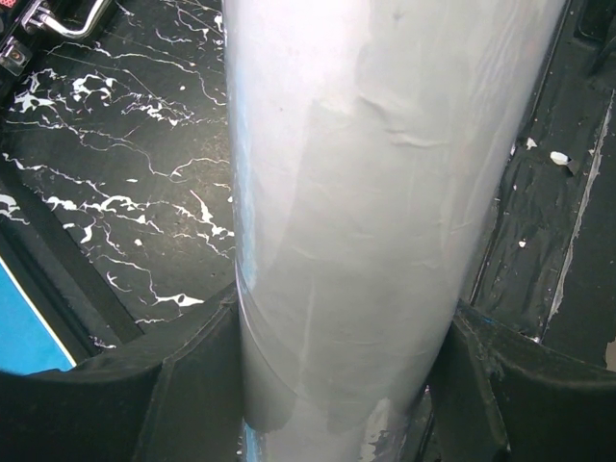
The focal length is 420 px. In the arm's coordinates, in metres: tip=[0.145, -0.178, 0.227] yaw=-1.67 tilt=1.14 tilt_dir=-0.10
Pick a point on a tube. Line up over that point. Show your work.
Tube: at (380, 86)
Going straight down, the gripper lands at: (337, 284)
Gap right in the image ~ 0.009 m
Gap up in the image ~ 0.017 m
Image right, in the arm's axes = (cos(yaw), sin(yaw)) = (cos(-1.67), sin(-1.67)) = (-0.099, -0.995)
Image up, in the arm's axes = (-sin(yaw), cos(yaw)) = (0.995, -0.099)
Move = gap right * image right + gap up * image up = 0.009 * (-0.099, -0.995) + 0.017 * (0.995, -0.099) = (0.016, -0.011) m
New position = tip + move = (0.145, -0.178) + (0.016, -0.011) = (0.161, -0.189) m
Length of the move = sqrt(0.016**2 + (-0.011)**2) = 0.019 m
Lined up to begin with (within 0.02 m)? 0.019 < 0.02, so yes
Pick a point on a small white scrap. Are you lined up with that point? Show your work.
Small white scrap: at (559, 158)
Going straight down, the gripper lands at: (337, 284)
Gap right in the image ~ 0.200 m
Gap up in the image ~ 0.148 m
Image right, in the arm's axes = (cos(yaw), sin(yaw)) = (cos(-1.67), sin(-1.67)) = (-0.099, -0.995)
Image up, in the arm's axes = (-sin(yaw), cos(yaw)) = (0.995, -0.099)
Move = gap right * image right + gap up * image up = 0.200 * (-0.099, -0.995) + 0.148 * (0.995, -0.099) = (0.127, -0.214) m
New position = tip + move = (0.145, -0.178) + (0.127, -0.214) = (0.272, -0.392) m
Length of the move = sqrt(0.127**2 + (-0.214)**2) = 0.249 m
Lined up (within 0.02 m)? 0.249 >= 0.02, so no
